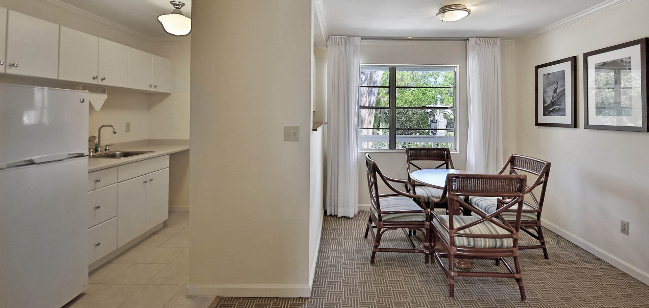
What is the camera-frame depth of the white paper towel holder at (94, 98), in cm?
306.6
